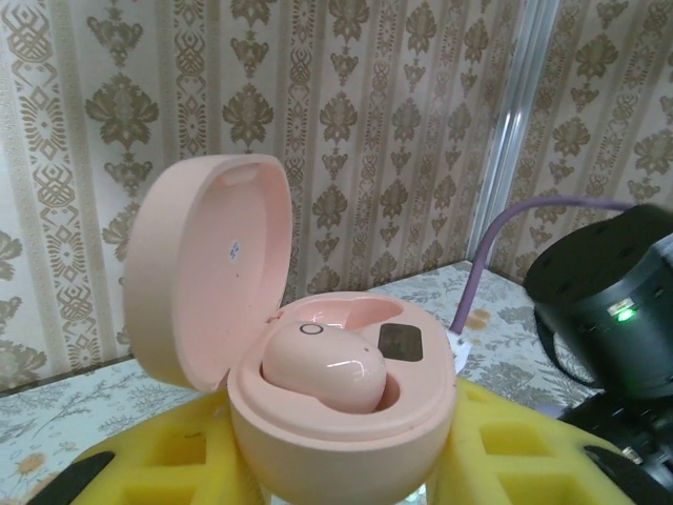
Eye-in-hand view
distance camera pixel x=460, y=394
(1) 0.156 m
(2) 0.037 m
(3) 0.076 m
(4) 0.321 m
3

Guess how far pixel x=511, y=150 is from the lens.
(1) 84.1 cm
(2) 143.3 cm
1

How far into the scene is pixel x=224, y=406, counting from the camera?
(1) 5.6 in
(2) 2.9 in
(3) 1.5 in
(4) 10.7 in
2

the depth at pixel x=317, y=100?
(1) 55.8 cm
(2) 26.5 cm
1

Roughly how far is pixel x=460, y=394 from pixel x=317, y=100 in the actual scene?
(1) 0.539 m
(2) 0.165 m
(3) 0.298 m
1

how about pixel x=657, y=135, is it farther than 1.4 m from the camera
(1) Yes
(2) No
2

